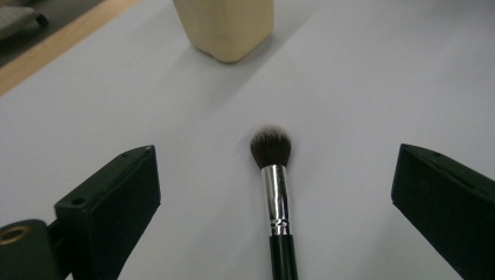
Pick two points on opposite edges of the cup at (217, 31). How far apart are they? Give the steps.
Actual span ≈ 9.6 cm
Edges: (185, 31), (272, 31)
Apparent span = 272 - 185 = 87 px
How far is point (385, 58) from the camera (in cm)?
25.8
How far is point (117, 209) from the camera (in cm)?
6.8
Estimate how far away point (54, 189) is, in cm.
22.8
